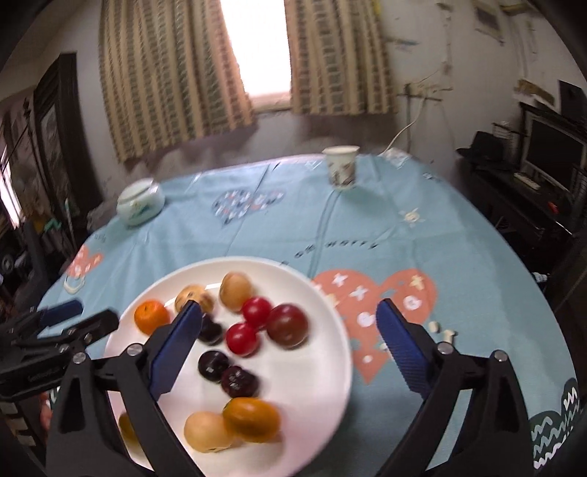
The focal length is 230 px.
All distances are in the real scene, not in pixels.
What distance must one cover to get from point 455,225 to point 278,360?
31.2 cm

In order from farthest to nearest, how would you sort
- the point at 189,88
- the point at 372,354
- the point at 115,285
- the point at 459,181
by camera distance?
the point at 459,181 → the point at 189,88 → the point at 115,285 → the point at 372,354

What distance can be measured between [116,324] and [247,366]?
0.122 m

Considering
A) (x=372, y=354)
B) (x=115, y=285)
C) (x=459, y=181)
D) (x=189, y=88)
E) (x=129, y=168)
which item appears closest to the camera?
(x=372, y=354)

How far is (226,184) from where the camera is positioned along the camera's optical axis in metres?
0.565

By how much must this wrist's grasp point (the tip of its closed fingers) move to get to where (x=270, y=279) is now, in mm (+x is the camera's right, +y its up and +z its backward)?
(-23, -7, -116)

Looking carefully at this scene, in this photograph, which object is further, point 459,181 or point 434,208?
point 459,181

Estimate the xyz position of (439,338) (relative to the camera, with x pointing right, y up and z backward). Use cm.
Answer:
(14.6, -9.7, -17.0)

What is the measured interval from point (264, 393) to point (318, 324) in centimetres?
8.1

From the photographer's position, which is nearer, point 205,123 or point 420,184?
point 420,184

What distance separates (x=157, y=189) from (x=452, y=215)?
2.115ft

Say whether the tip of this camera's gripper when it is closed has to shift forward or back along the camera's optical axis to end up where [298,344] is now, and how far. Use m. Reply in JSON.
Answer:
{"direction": "forward", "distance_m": 0.067}

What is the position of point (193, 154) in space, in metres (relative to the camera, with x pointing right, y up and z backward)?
(-0.531, 0.467, -1.092)

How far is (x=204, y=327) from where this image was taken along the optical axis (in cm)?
19.5

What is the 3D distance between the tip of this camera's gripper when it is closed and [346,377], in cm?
7.6

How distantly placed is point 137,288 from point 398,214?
17.42 inches

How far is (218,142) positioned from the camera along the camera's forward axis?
1057 millimetres

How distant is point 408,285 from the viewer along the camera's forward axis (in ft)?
0.760

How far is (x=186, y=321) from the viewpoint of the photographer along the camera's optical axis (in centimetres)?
9.3

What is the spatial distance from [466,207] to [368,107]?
68.3 centimetres

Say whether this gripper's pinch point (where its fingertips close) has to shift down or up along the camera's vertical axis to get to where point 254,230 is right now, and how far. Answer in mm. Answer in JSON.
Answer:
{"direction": "up", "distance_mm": 53}

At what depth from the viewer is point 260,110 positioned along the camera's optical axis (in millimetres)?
949

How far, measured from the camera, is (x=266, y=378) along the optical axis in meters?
0.173

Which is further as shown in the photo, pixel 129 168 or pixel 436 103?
pixel 129 168

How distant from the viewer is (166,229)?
1.411 feet

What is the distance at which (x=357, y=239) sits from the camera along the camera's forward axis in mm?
316

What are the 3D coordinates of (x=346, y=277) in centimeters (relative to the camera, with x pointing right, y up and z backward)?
(6.7, -4.5, -26.2)
